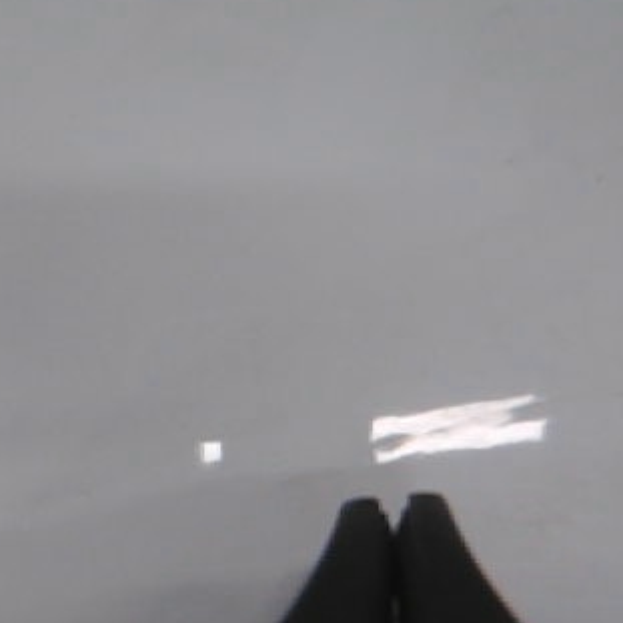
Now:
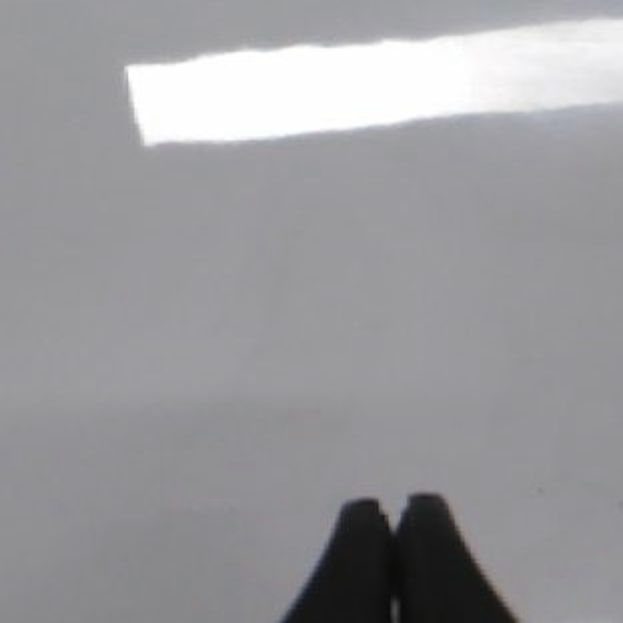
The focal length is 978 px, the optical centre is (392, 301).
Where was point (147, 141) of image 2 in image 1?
out of view
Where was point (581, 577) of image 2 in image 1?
[547, 264]
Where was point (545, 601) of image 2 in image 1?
[506, 288]
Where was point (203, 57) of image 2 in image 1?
out of view
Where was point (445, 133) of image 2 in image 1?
out of view
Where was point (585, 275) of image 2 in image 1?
out of view
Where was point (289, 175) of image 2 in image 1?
out of view
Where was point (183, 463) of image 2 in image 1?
[100, 119]
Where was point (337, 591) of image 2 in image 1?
on the gripper
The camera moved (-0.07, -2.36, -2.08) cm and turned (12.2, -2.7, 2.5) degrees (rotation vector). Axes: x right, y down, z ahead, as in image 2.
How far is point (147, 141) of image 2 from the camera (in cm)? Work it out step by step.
In image 1: out of view, so can't triangulate
Depth by eye ≈ 20.1 cm
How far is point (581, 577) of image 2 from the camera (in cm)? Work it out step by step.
In image 1: (547, 264)
Lens distortion: small
Without the rotation = (547, 264) rotated by (-12.2, 2.7, -2.5) degrees = (600, 467)
Disparity in y = 467 − 577 = -110 px
Pixels from centre = 467 − 301 = 166 px
Depth = (focal length × move down − pixels from centre × move ahead) ÷ disparity = (978 × (-2.36) − 166 × (-2.08)) ÷ (-110) = (-2308.08 − (-345.28)) ÷ (-110) = -1962.8 ÷ (-110) = 17.8 cm
